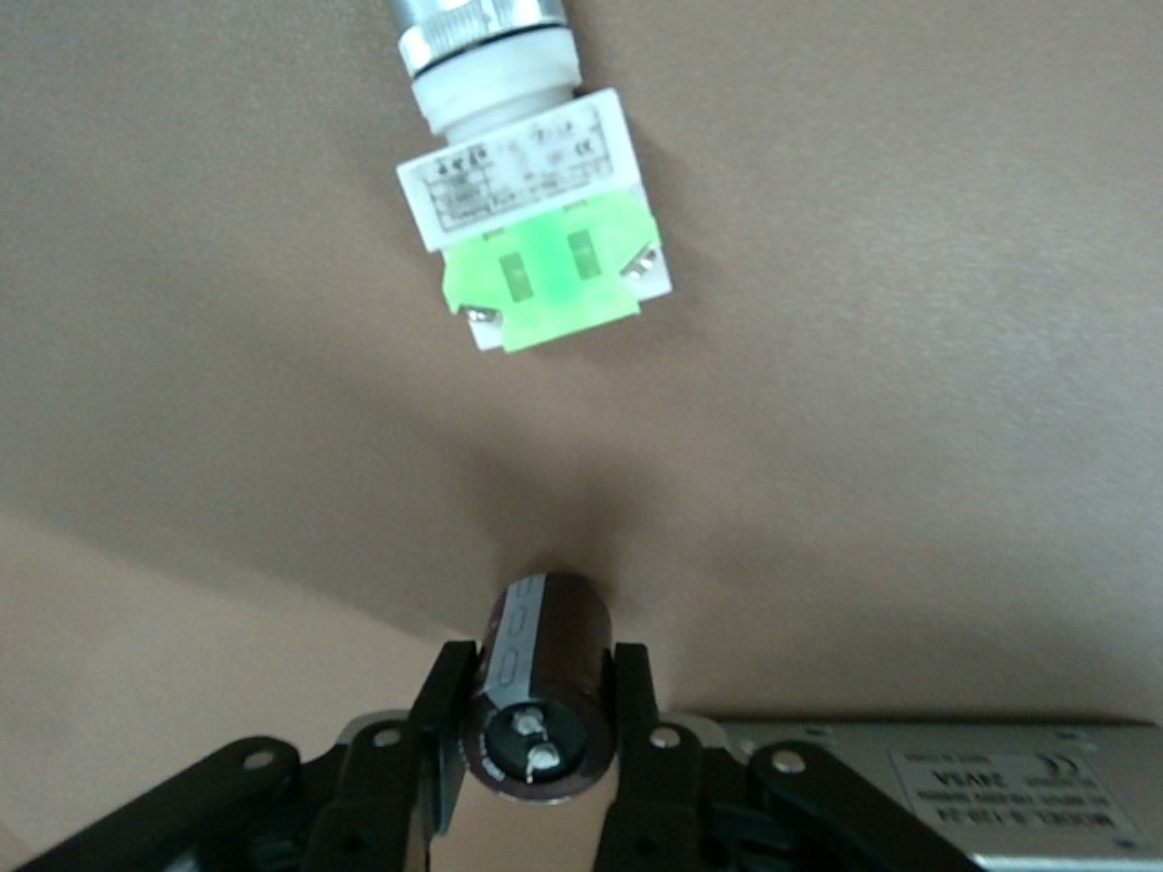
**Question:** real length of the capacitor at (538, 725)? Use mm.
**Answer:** Somewhere around 47 mm.

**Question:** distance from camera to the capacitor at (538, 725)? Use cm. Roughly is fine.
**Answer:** It's about 13 cm away.

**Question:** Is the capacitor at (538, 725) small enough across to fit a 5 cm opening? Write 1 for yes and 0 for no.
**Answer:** 1

